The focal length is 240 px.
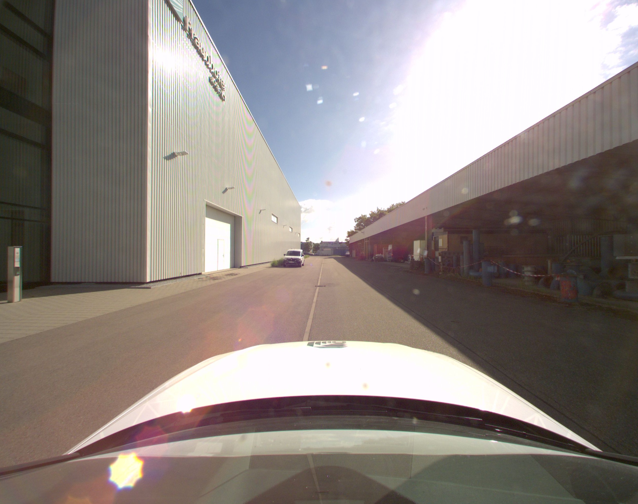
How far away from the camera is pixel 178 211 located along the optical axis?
1164 centimetres

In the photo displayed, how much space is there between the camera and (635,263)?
649 centimetres

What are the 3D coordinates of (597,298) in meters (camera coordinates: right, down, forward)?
(7.58, 1.31, 6.60)

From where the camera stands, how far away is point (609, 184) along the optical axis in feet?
42.1

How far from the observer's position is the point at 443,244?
18.5 m

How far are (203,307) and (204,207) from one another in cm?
955

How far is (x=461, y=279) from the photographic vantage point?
1155 centimetres

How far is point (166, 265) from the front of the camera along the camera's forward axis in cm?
1077

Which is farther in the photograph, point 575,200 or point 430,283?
point 575,200

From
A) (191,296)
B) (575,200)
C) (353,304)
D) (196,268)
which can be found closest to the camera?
(353,304)

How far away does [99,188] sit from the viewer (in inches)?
379

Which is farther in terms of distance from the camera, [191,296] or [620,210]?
[620,210]

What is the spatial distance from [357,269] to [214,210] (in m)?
12.1

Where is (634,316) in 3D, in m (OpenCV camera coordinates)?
(6.57, 1.38, 5.05)

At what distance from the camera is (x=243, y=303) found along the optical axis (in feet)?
23.2

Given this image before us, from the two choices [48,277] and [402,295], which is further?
[48,277]

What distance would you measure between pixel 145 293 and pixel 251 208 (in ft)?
52.8

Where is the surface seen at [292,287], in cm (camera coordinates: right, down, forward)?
(-138, 161, 1062)

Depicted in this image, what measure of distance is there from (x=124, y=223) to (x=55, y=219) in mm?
2802

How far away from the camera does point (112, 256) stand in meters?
9.60

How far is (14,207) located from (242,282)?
9.37 m

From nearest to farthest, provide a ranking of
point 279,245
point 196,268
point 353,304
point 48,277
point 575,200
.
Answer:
point 353,304
point 48,277
point 196,268
point 575,200
point 279,245

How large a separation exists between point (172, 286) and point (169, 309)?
415cm
